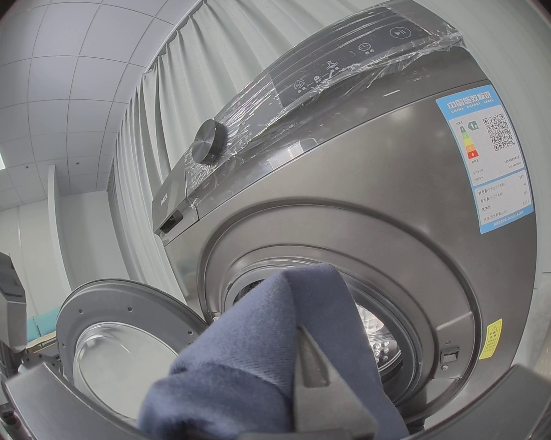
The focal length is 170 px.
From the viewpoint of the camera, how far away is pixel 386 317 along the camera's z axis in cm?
13.5

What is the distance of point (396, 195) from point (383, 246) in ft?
0.148

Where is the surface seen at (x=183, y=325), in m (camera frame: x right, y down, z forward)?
(-0.179, 0.201, 0.270)

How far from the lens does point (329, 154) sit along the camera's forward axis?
0.139 metres

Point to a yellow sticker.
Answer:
(490, 338)

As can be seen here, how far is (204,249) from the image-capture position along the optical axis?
0.269m

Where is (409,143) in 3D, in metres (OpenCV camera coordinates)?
(0.101, -0.059, 0.104)

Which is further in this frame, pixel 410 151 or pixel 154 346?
pixel 154 346

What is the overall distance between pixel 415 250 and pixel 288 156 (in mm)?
141

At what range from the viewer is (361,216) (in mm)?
139

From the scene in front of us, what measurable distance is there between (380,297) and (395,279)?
2.3 centimetres

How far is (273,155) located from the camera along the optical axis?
0.543ft

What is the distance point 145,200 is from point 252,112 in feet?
5.090

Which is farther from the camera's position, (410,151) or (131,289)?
(131,289)

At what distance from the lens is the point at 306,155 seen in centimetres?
14.9

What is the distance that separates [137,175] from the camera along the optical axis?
1.296 meters

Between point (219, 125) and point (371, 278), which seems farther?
point (219, 125)

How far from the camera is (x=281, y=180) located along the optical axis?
16.8 cm
